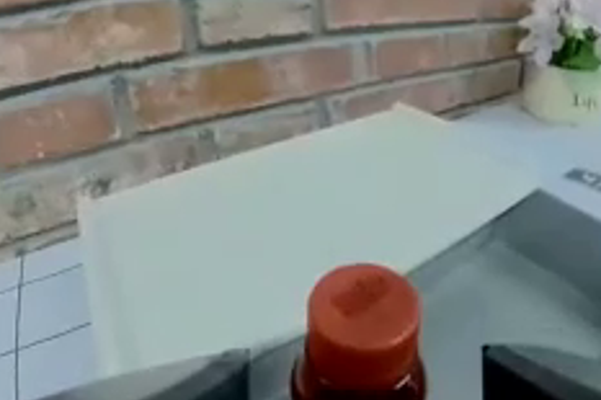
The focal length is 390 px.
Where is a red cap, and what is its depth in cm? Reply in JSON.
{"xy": [364, 308], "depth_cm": 9.6}
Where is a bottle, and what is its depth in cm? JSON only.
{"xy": [359, 375], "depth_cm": 9.0}
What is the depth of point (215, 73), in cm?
32.0
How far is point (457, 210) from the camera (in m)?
0.203
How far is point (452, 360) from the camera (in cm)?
19.3
